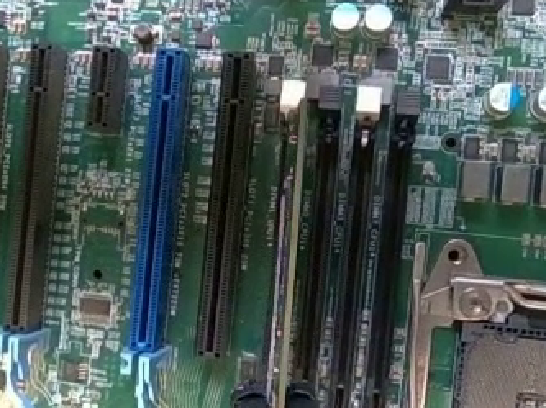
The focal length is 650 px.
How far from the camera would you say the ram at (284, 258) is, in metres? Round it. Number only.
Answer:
0.19
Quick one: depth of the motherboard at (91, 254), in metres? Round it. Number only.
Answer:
0.20
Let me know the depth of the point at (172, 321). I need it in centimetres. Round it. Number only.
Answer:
20
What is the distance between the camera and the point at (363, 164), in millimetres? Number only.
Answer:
189
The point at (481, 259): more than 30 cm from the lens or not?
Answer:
No
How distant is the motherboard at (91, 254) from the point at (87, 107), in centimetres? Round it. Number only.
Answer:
5
